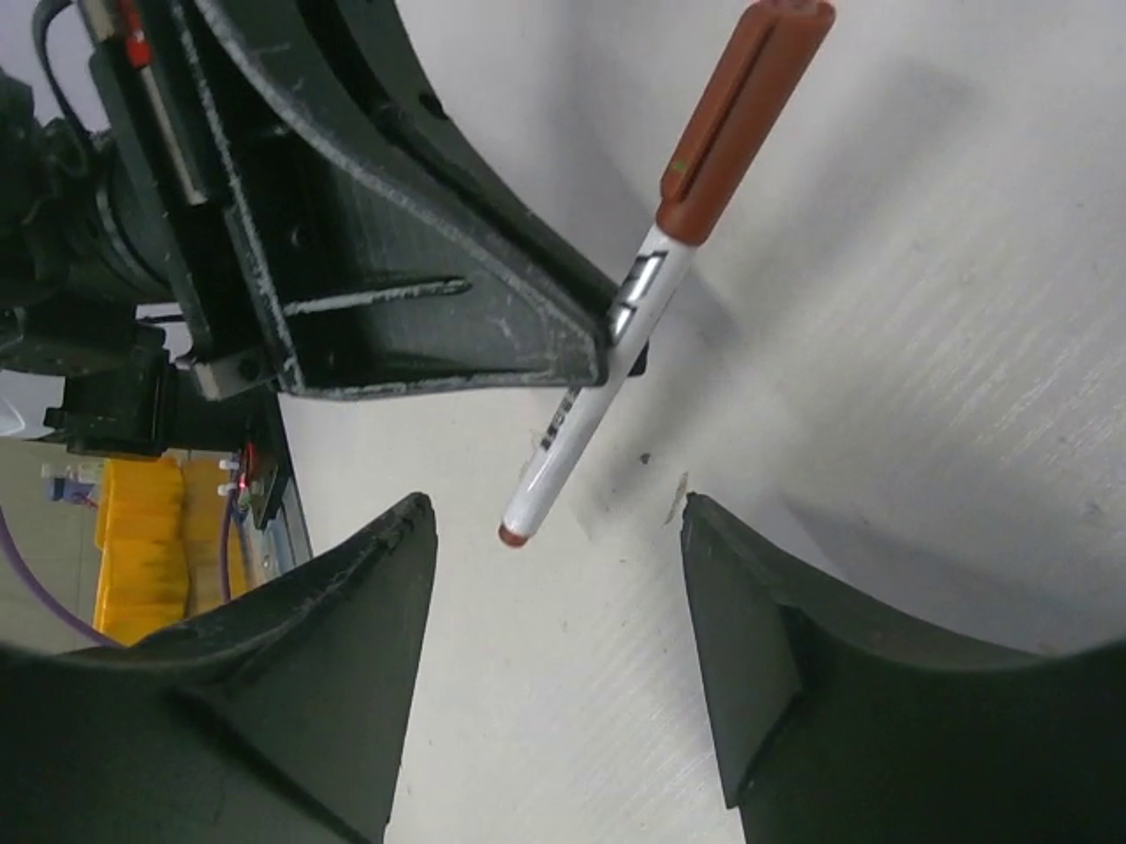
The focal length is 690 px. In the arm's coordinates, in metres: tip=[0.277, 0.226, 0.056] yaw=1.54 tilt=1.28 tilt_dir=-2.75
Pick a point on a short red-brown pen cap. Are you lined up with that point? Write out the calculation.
Short red-brown pen cap: at (780, 34)
Going straight down, the gripper lands at: (692, 514)
Error right in the picture ~ 0.069 m
Error up in the picture ~ 0.065 m
Picture right, in the arm's axes = (cos(yaw), sin(yaw)) = (cos(1.54), sin(1.54)) = (0.031, 1.000)
Picture up, in the arm's axes = (-sin(yaw), cos(yaw)) = (-1.000, 0.031)
Move = error right * picture right + error up * picture up = 0.069 * (0.031, 1.000) + 0.065 * (-1.000, 0.031) = (-0.063, 0.071) m
Goal = tip + move = (0.277, 0.226) + (-0.063, 0.071) = (0.214, 0.297) m
Distance to move = sqrt((-0.063)**2 + 0.071**2) = 0.095 m
Lined up (within 0.02 m)? 0.095 >= 0.02, so no
